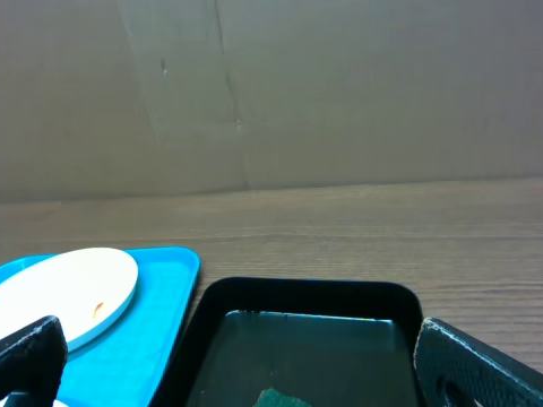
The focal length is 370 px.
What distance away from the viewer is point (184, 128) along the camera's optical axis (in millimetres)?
617

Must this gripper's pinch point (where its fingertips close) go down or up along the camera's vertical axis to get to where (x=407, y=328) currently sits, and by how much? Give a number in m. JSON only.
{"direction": "down", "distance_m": 0.074}

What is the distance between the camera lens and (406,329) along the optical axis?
33.0 centimetres

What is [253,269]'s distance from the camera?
1.445 feet

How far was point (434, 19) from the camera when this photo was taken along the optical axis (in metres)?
0.503

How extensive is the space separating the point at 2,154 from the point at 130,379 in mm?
627

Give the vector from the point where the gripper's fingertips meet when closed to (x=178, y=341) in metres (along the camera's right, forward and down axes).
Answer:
(-0.079, 0.242, 0.095)

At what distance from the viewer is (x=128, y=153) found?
0.653 metres

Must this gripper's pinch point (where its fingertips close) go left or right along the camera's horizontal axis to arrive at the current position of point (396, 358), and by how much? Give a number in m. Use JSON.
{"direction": "right", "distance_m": 0.109}

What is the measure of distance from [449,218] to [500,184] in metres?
0.135

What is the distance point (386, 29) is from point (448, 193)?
251 mm

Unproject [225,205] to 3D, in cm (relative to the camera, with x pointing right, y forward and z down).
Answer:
(-7.8, 61.3, 0.3)

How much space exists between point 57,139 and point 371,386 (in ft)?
2.183

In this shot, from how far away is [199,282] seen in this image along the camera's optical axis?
0.429 m

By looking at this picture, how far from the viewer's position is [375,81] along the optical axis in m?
0.549

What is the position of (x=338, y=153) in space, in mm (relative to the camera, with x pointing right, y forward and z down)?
(107, 606, -82)

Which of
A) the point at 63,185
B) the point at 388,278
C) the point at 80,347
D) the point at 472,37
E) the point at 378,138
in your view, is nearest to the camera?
the point at 80,347

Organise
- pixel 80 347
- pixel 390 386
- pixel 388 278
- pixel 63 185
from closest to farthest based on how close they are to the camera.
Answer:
pixel 390 386, pixel 80 347, pixel 388 278, pixel 63 185

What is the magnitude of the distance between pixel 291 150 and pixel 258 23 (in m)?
0.201

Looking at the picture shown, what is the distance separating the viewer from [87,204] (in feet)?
2.269

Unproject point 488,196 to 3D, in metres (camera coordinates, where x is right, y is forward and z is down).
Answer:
(0.303, 0.542, -0.010)

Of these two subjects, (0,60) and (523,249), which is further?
(0,60)

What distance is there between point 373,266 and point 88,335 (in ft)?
1.017

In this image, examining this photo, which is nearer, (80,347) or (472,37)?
(80,347)

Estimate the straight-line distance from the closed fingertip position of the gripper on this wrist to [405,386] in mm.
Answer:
239

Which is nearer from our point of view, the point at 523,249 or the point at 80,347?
the point at 80,347

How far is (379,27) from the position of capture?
1.692 ft
